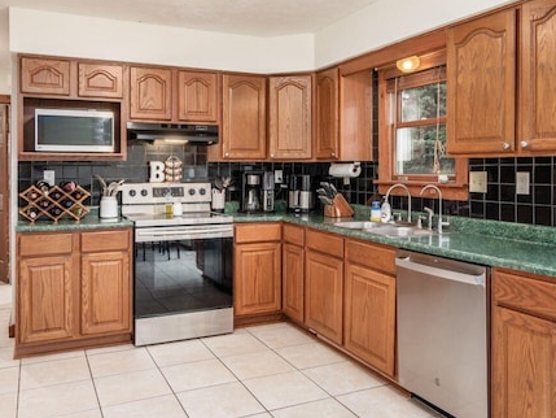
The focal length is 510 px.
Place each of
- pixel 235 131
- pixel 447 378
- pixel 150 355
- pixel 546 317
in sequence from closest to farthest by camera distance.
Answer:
pixel 546 317 → pixel 447 378 → pixel 150 355 → pixel 235 131

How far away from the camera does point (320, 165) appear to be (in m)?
4.67

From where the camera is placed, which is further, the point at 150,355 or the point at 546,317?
the point at 150,355

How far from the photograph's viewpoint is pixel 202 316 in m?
3.87

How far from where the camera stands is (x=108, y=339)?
12.1ft

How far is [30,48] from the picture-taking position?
351 centimetres

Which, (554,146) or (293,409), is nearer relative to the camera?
(554,146)

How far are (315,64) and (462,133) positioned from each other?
5.82 feet

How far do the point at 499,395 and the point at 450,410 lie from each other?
1.10ft

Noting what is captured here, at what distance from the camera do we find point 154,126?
388cm

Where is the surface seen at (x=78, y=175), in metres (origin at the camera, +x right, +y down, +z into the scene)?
(-1.58, -0.26, 3.99)

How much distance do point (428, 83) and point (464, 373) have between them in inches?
78.0

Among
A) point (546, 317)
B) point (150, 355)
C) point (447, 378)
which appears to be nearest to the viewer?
point (546, 317)

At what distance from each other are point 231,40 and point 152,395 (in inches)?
109

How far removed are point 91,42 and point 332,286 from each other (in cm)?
250

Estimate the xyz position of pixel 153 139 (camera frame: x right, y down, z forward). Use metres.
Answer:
(-0.97, -0.54, 3.93)

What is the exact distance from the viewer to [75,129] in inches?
146

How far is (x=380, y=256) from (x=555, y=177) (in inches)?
39.6

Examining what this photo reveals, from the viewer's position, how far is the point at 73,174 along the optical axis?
3.98 meters

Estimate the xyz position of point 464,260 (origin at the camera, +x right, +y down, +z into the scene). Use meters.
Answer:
(0.87, 0.23, 2.42)

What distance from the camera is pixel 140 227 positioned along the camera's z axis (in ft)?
11.8

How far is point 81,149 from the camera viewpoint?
12.2 feet
